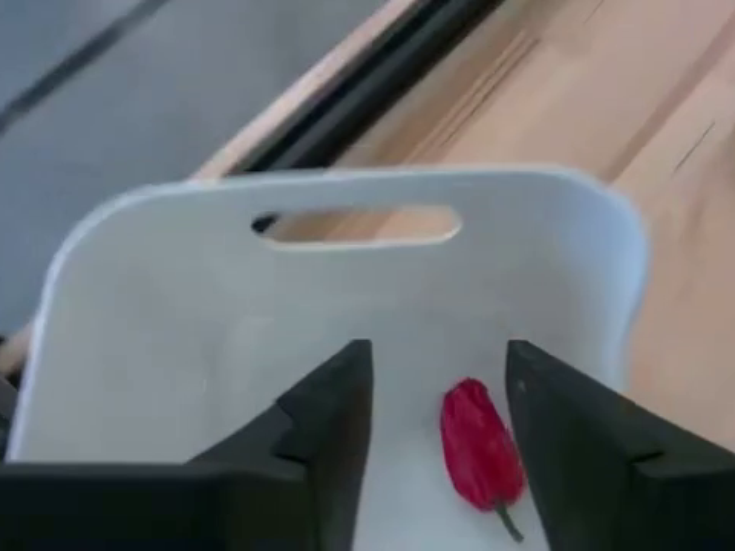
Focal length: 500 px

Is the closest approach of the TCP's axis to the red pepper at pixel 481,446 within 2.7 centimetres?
no
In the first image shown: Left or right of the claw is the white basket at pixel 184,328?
left
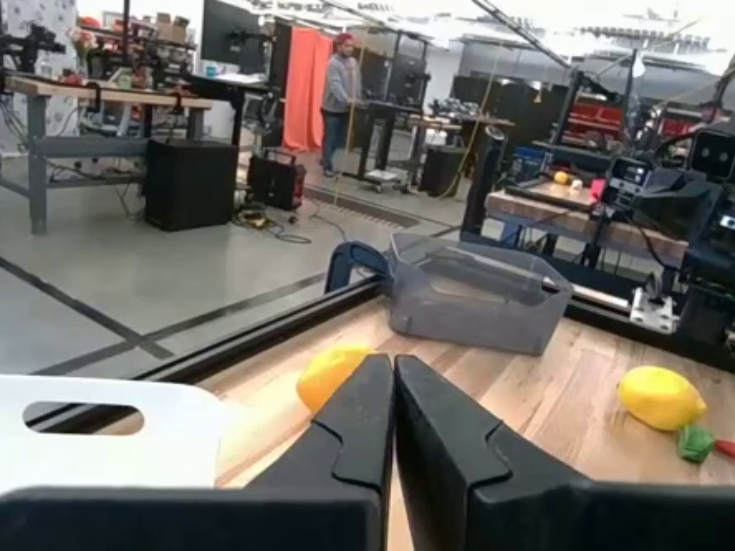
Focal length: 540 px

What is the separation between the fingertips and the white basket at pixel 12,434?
24.2 centimetres
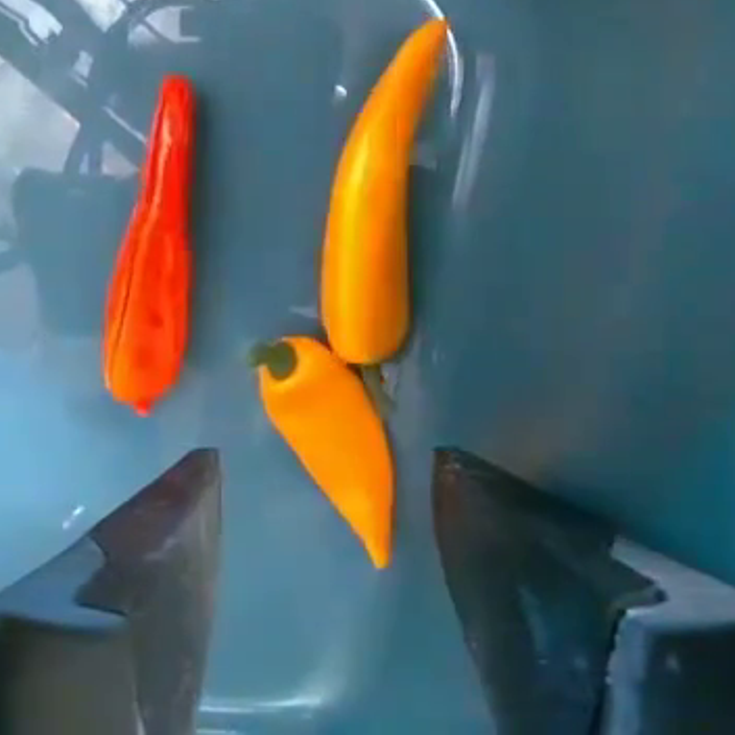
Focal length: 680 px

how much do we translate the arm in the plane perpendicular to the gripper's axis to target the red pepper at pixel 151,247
3.1 centimetres to the left / 3.4 centimetres up
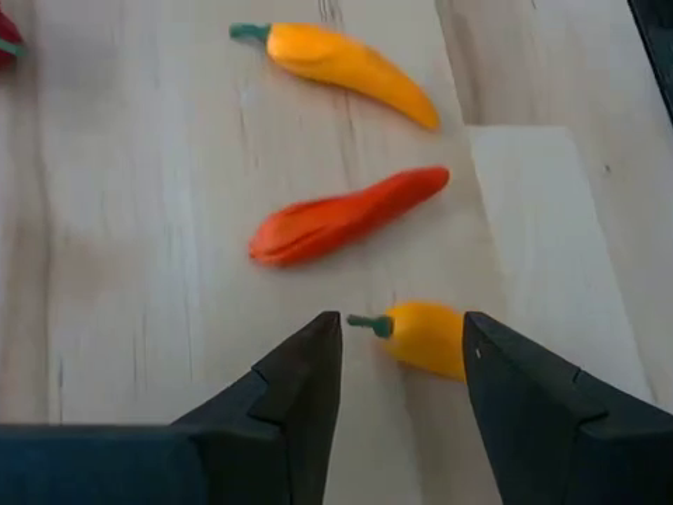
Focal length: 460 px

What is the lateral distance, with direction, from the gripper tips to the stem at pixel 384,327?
0.5 centimetres to the left
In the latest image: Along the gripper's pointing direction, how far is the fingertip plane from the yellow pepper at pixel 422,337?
0.8 centimetres
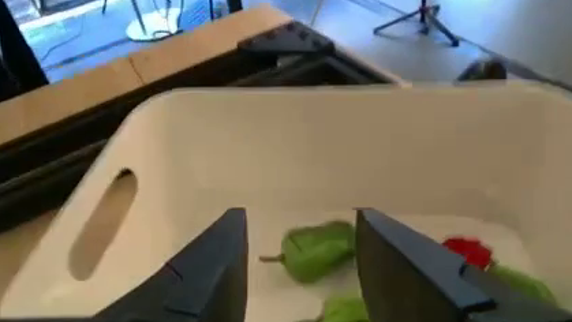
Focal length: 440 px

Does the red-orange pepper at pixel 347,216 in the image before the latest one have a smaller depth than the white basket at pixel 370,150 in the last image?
yes
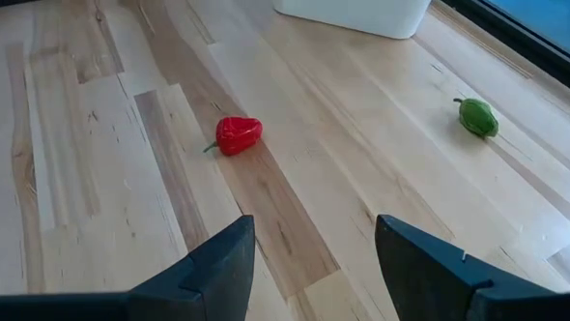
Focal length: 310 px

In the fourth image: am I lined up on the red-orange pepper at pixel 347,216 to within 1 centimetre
no
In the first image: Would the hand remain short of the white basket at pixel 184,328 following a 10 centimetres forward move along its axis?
no
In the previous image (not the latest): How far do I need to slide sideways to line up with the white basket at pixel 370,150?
3.8 centimetres to the right
